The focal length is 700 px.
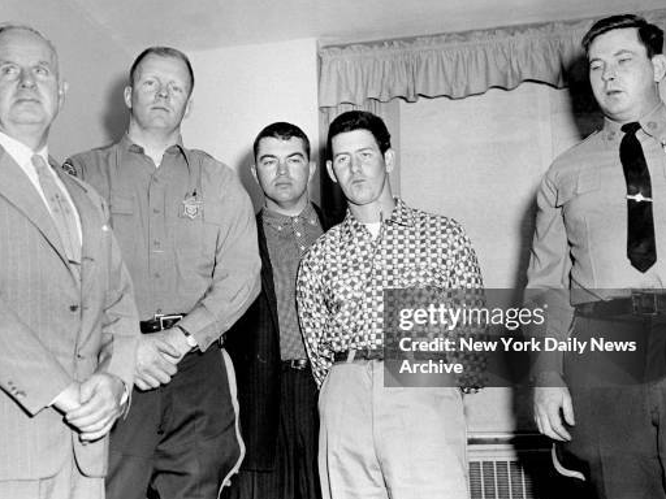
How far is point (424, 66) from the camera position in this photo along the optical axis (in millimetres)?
4384

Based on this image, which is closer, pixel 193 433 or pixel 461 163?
pixel 193 433

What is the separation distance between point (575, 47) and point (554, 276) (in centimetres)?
247

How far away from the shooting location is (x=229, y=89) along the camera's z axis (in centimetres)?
452

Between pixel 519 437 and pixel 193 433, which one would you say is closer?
pixel 193 433

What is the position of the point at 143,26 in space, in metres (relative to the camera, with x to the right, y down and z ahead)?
(-1.16, -1.37, 4.24)

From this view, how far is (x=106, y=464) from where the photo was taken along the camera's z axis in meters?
1.71

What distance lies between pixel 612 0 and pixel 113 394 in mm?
3759

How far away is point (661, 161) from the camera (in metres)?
2.19

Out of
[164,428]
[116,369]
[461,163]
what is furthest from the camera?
[461,163]

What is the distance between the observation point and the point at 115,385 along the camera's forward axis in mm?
1732

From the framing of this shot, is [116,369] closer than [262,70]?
Yes

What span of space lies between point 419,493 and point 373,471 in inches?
5.9

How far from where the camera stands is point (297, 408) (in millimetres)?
2640

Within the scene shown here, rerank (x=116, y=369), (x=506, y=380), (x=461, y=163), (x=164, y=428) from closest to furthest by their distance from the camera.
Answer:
(x=116, y=369)
(x=164, y=428)
(x=506, y=380)
(x=461, y=163)

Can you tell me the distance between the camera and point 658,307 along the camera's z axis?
205 centimetres

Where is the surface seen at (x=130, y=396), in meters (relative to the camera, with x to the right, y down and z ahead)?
(-0.56, 0.41, 1.92)

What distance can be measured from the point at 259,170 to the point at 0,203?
1.38 metres

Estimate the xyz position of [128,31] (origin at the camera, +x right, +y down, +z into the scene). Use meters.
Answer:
(-1.27, -1.35, 4.29)

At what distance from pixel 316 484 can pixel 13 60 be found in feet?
5.89

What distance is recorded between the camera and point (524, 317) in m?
2.34

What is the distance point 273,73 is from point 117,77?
99 centimetres

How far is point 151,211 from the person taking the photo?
7.58 ft
